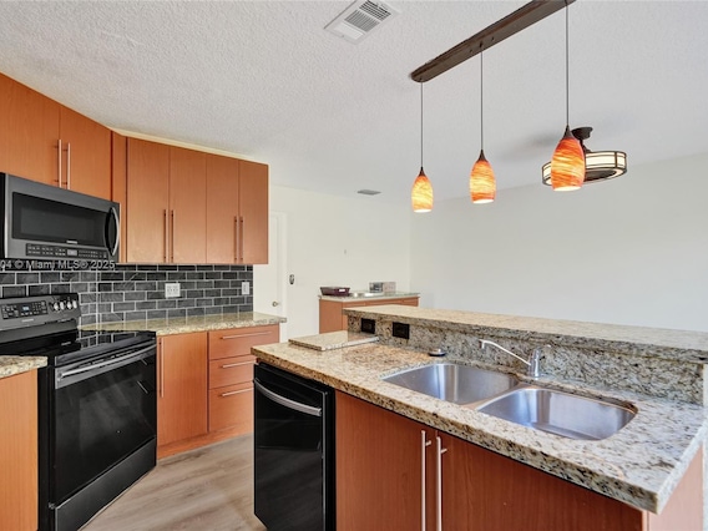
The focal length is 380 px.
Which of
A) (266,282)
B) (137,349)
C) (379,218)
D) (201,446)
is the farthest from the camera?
(379,218)

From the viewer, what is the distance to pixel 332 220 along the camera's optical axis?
5.27 metres

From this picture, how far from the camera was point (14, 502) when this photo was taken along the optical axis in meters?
1.71

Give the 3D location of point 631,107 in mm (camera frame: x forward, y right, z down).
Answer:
(2479, 1799, -1023)

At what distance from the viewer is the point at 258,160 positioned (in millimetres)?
3560

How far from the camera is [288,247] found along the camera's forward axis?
4.73 metres

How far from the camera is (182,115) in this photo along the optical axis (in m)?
2.51

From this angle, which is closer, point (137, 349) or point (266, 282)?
point (137, 349)

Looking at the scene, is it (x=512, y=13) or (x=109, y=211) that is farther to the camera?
(x=109, y=211)

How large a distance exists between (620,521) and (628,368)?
66 cm

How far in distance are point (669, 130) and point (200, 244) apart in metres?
3.75

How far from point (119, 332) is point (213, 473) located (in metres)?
1.09

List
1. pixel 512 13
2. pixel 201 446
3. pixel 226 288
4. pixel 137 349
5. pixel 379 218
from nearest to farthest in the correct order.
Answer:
pixel 512 13 → pixel 137 349 → pixel 201 446 → pixel 226 288 → pixel 379 218

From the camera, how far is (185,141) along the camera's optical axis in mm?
3031

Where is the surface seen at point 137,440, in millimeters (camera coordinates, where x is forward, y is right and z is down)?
(2365, -1340, 1084)

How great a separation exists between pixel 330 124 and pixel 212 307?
1.89 meters

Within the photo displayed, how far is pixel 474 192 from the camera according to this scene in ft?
6.27

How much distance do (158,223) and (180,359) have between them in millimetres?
998

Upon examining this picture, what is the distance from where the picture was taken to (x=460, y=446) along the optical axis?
1.07m

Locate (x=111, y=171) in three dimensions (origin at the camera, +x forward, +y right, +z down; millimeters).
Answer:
(2601, -1652, -641)

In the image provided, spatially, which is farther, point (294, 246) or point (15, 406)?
point (294, 246)

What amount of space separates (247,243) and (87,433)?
174 cm

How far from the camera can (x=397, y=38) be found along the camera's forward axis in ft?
5.55
